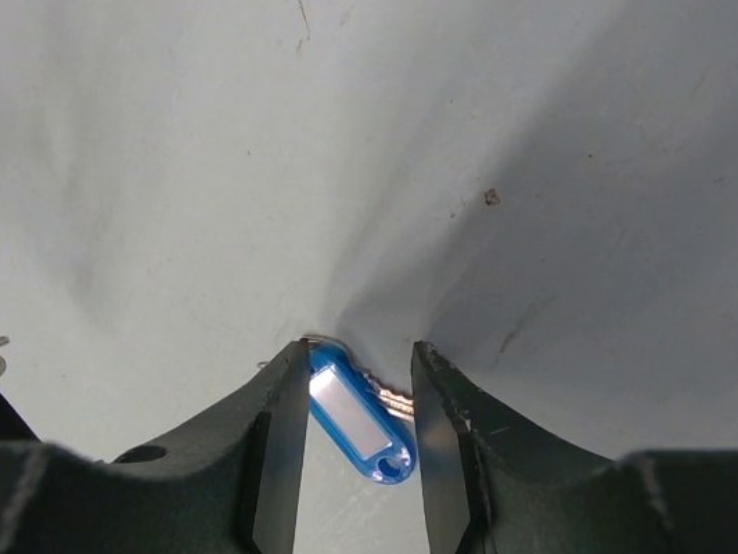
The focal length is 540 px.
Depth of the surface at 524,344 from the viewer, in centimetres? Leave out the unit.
13.7
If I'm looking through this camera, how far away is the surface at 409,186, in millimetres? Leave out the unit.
141
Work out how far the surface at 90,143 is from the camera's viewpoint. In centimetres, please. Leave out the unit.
19.4
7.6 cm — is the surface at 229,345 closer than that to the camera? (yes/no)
No
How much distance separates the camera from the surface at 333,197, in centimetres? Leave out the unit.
15.3
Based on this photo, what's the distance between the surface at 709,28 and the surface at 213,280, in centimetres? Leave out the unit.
15.0
